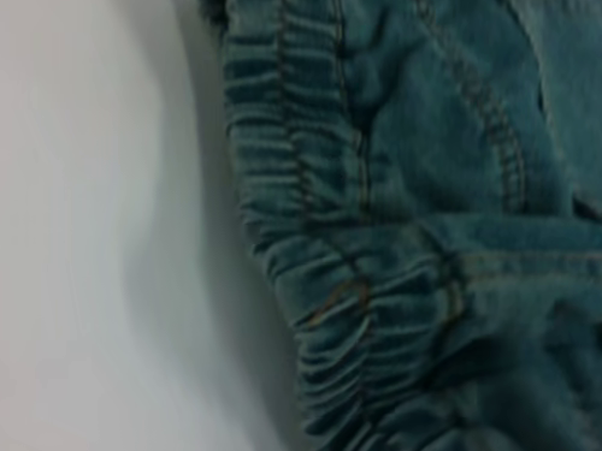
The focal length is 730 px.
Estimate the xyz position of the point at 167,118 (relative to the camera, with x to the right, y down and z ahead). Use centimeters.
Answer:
(-4.1, -3.3, 22.6)

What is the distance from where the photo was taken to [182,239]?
0.709 feet

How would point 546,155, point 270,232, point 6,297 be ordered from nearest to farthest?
point 6,297
point 270,232
point 546,155

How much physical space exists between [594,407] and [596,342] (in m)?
0.025

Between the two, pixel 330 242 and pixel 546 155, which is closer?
pixel 330 242

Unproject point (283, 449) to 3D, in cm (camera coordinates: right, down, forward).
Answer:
(-0.5, 6.4, 20.8)

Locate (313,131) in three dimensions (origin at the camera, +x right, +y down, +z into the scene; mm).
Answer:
(4, -30, 236)

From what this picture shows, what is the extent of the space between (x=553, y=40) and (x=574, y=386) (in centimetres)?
15.0

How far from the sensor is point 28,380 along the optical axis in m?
0.182

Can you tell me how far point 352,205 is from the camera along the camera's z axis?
0.232 m

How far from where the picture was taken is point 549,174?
0.272m

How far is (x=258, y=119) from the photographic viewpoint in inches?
9.07

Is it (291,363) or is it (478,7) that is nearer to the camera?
(291,363)

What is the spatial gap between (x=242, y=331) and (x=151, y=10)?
0.106m

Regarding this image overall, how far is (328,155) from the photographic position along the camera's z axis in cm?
23.5

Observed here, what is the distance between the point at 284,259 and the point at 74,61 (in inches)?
3.34

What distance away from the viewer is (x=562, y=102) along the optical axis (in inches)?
12.09

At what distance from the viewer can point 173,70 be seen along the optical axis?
23.3 cm

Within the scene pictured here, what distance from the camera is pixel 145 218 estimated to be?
0.212 metres

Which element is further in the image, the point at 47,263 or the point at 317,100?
the point at 317,100

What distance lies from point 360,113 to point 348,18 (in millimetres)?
33

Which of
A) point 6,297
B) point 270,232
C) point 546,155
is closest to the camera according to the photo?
point 6,297

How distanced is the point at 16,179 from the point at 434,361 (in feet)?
0.421
